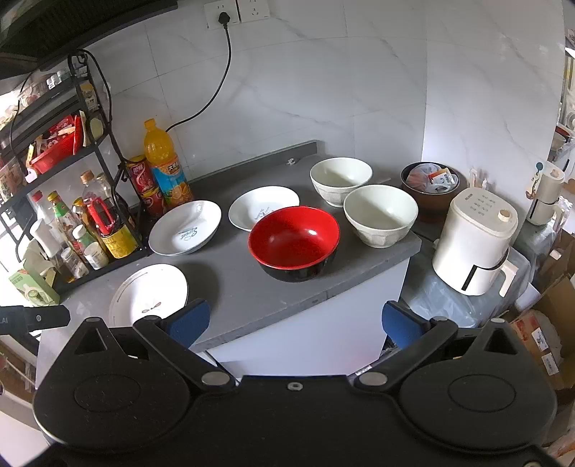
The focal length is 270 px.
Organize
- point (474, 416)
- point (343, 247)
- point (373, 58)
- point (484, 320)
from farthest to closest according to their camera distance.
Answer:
point (373, 58) → point (484, 320) → point (343, 247) → point (474, 416)

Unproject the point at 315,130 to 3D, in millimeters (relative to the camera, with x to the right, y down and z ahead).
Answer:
(63, -352, 835)

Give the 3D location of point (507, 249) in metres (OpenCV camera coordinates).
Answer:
(0.609, 0.037, 0.597)

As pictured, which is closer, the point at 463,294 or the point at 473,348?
the point at 473,348

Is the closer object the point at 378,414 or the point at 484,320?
the point at 378,414

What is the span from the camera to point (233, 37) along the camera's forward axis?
554 millimetres

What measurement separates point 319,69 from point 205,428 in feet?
2.851

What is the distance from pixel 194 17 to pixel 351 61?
50.4cm

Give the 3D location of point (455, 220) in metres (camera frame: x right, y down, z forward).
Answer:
(0.407, -0.042, 0.601)

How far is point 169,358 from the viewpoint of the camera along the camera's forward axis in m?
0.063

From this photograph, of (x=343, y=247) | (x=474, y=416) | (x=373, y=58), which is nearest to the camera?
(x=474, y=416)

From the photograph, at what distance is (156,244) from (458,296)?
837 millimetres

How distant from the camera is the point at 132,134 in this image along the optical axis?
23.58 inches

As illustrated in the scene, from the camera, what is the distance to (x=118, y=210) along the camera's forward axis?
508 millimetres

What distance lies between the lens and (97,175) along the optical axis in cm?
54.6

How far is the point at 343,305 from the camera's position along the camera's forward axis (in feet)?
1.796

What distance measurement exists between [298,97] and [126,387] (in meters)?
0.835

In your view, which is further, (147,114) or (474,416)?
(147,114)

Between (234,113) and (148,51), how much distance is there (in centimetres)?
31.4

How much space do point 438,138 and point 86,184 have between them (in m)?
1.230

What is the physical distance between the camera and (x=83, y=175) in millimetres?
460

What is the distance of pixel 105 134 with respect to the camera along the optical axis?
519mm

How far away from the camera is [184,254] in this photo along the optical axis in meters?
0.591
